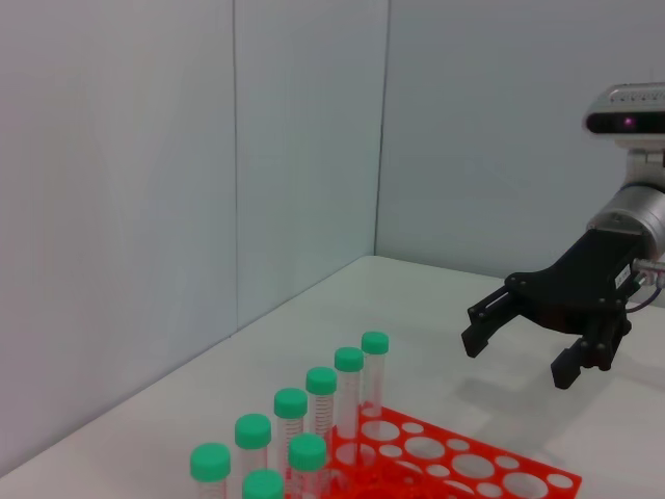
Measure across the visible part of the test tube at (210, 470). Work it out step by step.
Actual size ≈ 2.0 cm
Endpoints: (190, 470), (230, 470)
Size in the image = 230 - 190 = 40 px
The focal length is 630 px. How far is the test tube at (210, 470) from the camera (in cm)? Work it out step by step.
Distance from the camera = focal length · actual size / size in the image = 630 · 2.0 / 40 = 31.5 cm
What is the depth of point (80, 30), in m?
0.472
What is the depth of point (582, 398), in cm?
62.2
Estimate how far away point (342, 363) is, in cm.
44.2
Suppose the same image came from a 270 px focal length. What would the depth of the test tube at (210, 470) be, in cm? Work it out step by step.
Distance from the camera = focal length · actual size / size in the image = 270 · 2.0 / 40 = 13.5 cm
